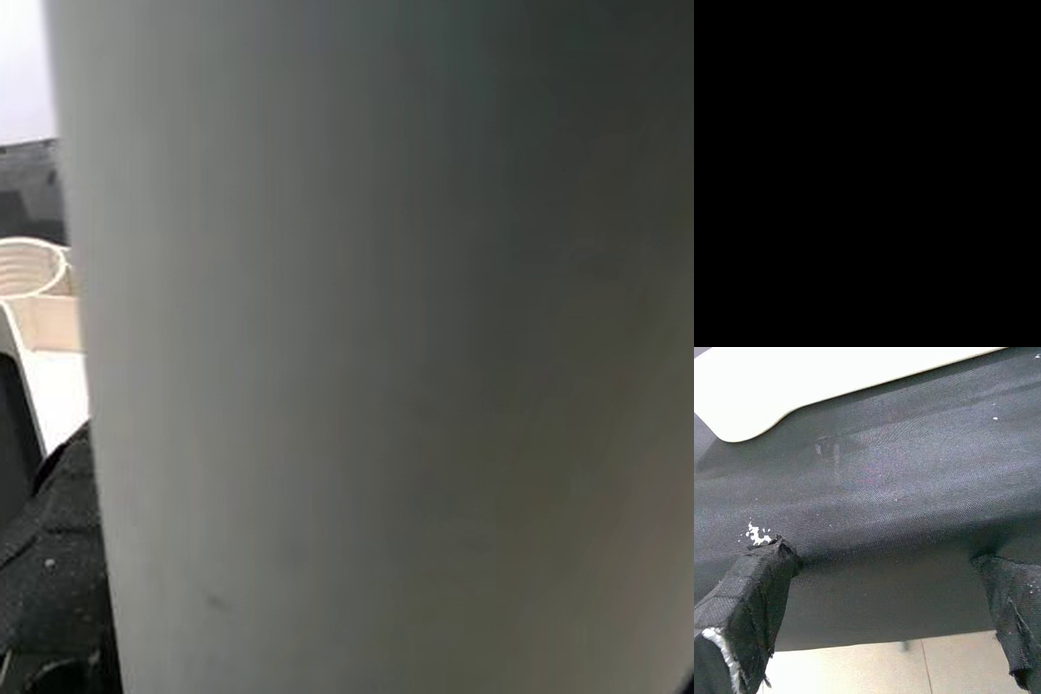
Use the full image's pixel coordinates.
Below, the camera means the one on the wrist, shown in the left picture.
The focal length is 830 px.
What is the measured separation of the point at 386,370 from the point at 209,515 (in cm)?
1.6

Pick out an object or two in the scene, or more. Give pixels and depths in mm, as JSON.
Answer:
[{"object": "leg", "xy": [457, 311], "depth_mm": 47}]

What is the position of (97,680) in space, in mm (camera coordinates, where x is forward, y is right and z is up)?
(59, -18, -24)

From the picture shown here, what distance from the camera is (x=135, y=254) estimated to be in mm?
50

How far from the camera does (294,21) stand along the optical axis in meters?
0.04

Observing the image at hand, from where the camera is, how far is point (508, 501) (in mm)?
52

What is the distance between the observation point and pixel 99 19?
0.151 feet

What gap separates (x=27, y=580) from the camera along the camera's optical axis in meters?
0.06

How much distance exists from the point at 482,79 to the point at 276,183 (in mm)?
12

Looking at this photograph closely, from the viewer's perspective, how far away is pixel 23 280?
422mm

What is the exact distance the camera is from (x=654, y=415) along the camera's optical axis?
0.05 metres

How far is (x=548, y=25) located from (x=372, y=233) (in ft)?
0.04

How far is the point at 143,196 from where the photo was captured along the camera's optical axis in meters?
0.05

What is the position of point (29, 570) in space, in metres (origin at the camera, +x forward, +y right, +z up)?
(0.065, -0.026, -0.018)

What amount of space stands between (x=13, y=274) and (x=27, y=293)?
1.3cm
